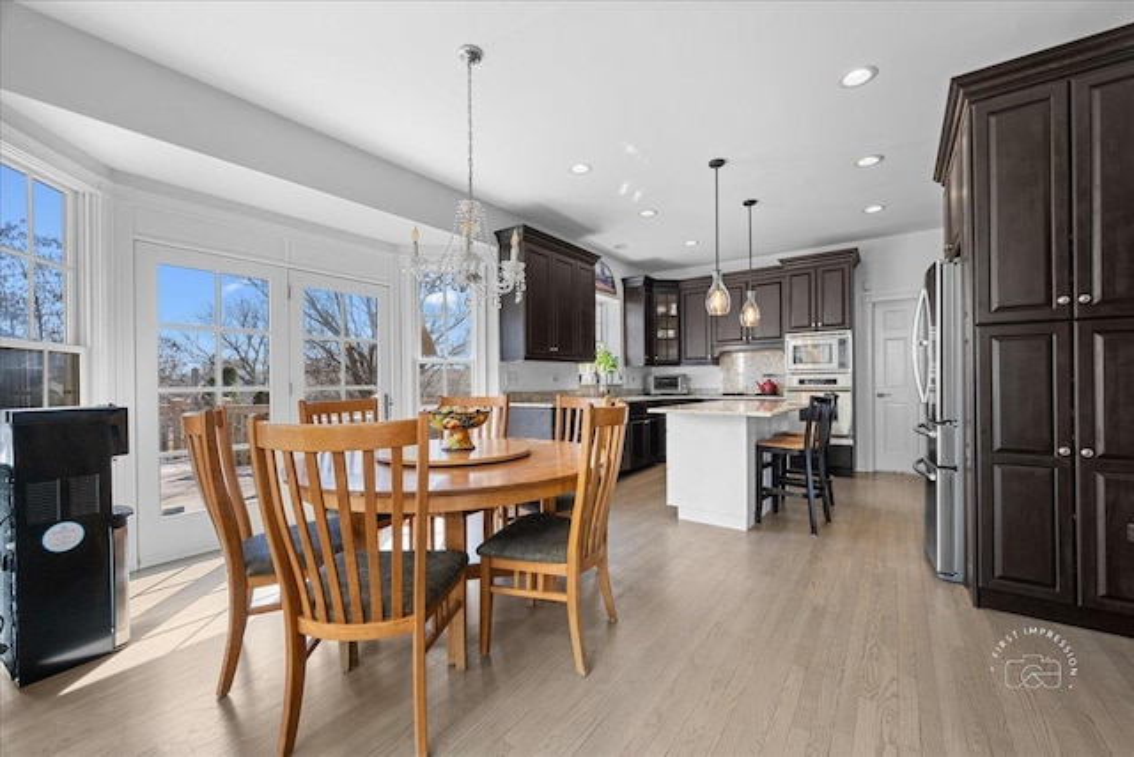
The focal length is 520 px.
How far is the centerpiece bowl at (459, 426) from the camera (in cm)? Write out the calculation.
Edges: (427, 417), (490, 417)
Actual size ≈ 28.1 cm
Apparent size = 490 - 427 = 63 px
Depth = focal length × actual size / apparent size = 520 × 28.1 / 63 = 231.9 cm
